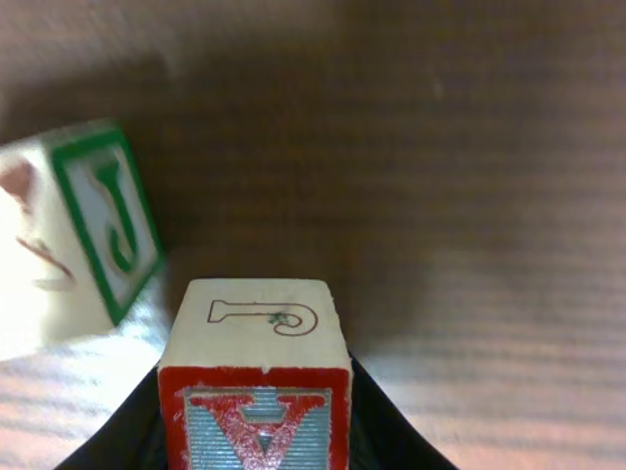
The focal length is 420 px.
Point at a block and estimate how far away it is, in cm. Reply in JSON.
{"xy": [256, 374], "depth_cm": 6.6}
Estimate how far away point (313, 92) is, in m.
0.078
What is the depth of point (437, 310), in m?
0.091
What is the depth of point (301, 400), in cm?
6.7
